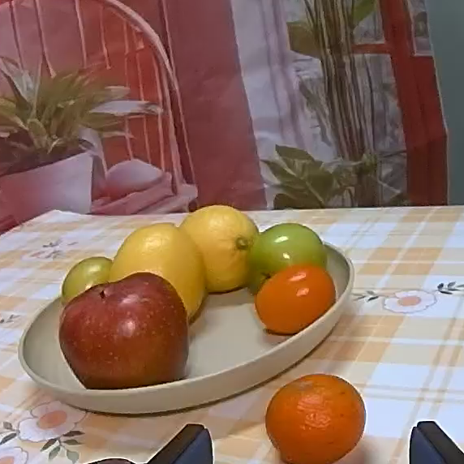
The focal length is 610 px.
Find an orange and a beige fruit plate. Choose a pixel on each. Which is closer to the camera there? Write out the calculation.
Orange: at (318, 412), depth ≈ 21.7 cm
Beige fruit plate: at (218, 346), depth ≈ 32.8 cm
Compare the depths: 21.7 < 32.8
Answer: orange
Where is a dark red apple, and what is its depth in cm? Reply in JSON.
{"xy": [124, 335], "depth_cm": 25.2}
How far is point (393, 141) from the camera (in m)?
1.051
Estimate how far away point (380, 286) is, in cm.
37.3
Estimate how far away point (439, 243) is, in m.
0.424
